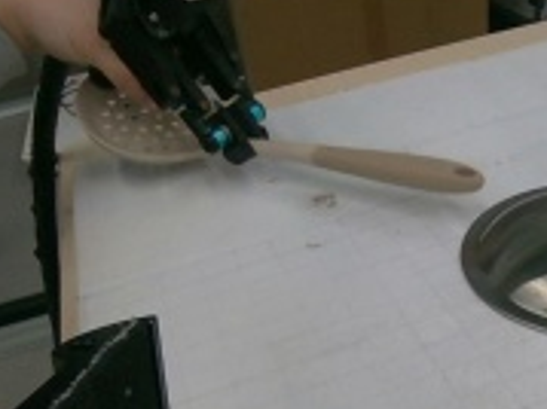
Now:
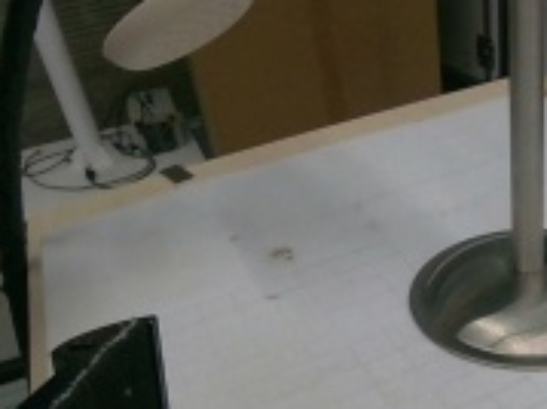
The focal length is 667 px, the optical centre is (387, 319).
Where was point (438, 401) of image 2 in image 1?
[491, 369]
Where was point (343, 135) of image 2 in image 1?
[391, 73]
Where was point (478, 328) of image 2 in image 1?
[534, 290]
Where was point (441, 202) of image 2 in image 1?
[496, 150]
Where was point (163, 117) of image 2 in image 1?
hidden
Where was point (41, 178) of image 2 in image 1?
[73, 108]
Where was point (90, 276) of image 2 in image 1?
[123, 215]
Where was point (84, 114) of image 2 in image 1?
hidden
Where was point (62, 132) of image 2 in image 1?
hidden
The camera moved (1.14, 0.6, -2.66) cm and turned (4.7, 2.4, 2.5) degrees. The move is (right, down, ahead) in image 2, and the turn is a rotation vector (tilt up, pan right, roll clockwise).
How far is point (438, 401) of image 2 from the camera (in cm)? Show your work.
In image 1: (491, 369)
Lens distortion: small
Without the rotation = (491, 369) rotated by (-4.7, -2.4, -2.5) degrees = (467, 420)
Shift in x = 467 - 438 = 29 px
Pixels from centre = 467 - 387 = 80 px
Depth = (focal length × move right - pixels from centre × move ahead) / shift = (667 × 1.14 - 80 × (-2.66)) / 29 = (760.38 - (-212.8)) / 29 = 973.18 / 29 = 33.6 cm
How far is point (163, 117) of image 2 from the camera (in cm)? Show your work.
In image 1: hidden, so can't triangulate
Depth by eye ≈ 240.1 cm
